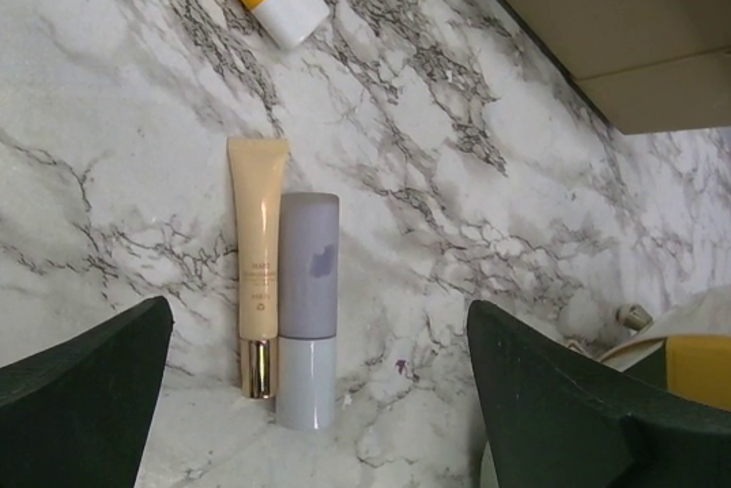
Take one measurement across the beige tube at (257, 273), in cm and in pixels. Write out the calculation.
True span ~ 12.6 cm
Opposite edges: (257, 139), (257, 397)
Span in the image = 397 - 139 = 258 px
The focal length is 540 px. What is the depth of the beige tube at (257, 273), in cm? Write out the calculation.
Depth = focal length * true span / span in the image = 540 * 12.6 / 258 = 26.4 cm
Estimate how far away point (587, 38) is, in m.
0.395
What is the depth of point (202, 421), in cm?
25.5
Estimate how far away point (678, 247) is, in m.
0.632
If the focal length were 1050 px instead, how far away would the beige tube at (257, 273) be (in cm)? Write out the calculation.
Depth = focal length * true span / span in the image = 1050 * 12.6 / 258 = 51.3 cm
